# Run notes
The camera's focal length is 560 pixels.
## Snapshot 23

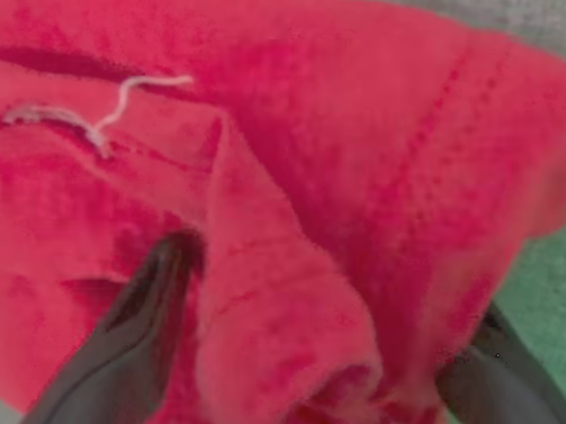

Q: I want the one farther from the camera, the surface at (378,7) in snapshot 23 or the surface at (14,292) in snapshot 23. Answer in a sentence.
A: Of the surface at (378,7) in snapshot 23 and the surface at (14,292) in snapshot 23, the one sitting further away is the surface at (14,292) in snapshot 23.
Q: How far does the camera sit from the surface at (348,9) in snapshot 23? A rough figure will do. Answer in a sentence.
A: Seen from the camera, the surface at (348,9) in snapshot 23 lies at a depth of 83 millimeters.
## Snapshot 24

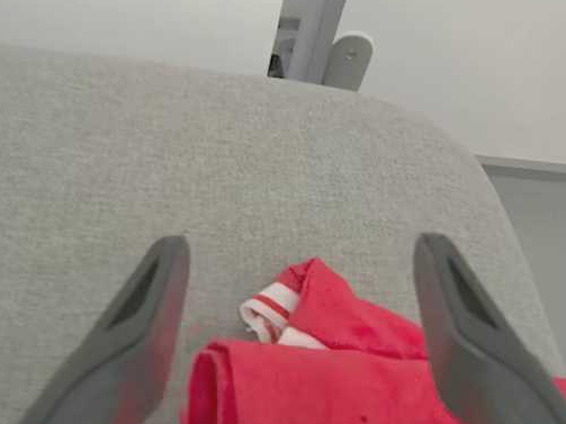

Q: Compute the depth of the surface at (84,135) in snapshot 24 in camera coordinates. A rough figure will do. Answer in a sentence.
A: The estimated depth of the surface at (84,135) in snapshot 24 from the camera is 307 millimeters.
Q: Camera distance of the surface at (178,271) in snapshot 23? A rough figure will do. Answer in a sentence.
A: Seen from the camera, the surface at (178,271) in snapshot 23 lies at a depth of 95 millimeters.
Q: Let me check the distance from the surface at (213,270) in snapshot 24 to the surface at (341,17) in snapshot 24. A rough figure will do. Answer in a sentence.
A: The distance separating the surface at (213,270) in snapshot 24 and the surface at (341,17) in snapshot 24 is roughly 374 millimeters.
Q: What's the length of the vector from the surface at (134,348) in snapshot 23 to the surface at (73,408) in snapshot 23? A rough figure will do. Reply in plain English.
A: Straight-line distance, the surface at (134,348) in snapshot 23 to the surface at (73,408) in snapshot 23: 12 millimeters.
